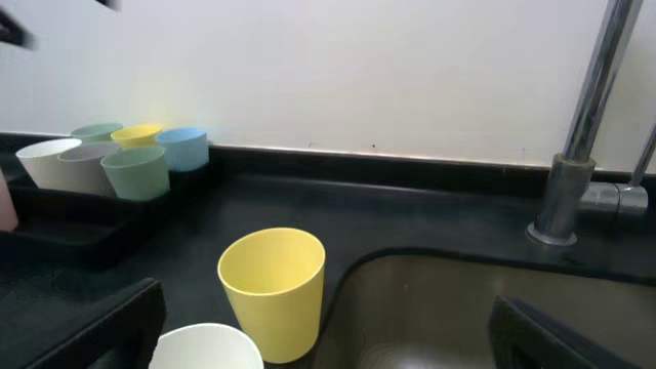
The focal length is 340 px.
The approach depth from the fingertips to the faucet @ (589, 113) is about 27.4 cm.
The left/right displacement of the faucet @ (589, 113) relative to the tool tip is 24.9 cm right.
